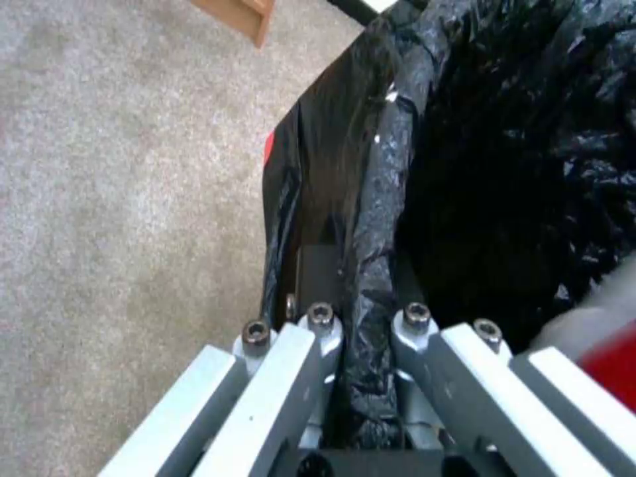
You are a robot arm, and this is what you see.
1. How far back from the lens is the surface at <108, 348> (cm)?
roughly 34.7 centimetres
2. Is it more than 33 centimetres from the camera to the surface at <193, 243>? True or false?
true
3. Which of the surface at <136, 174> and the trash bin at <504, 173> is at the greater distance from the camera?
the surface at <136, 174>
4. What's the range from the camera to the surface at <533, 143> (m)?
roughly 0.179 metres
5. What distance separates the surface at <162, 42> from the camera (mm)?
roughly 565 millimetres
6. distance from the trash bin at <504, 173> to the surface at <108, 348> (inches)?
roughly 15.4 inches
